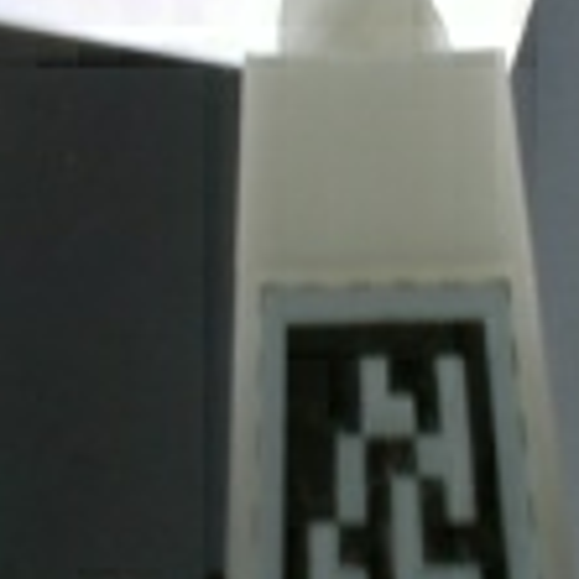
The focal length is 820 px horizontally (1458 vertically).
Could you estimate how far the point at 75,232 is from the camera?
0.803ft

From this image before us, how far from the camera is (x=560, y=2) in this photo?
20.3 cm

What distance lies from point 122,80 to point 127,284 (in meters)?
0.05

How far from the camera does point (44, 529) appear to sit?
0.33 metres

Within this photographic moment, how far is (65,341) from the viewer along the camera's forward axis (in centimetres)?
27.1

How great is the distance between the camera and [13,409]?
0.29 meters

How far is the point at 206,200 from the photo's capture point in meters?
0.24

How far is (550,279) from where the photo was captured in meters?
0.26

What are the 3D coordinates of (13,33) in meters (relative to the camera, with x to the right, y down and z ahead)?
(-0.069, -0.036, 0.209)

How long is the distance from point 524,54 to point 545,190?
0.110 feet

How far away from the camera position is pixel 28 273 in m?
0.25

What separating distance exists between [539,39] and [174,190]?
103mm

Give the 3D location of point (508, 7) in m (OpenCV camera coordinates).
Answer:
(0.045, -0.032, 0.165)

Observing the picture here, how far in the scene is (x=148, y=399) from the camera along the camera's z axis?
0.942ft

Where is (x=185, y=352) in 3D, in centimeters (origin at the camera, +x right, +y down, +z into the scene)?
(-3.4, 1.1, 27.4)
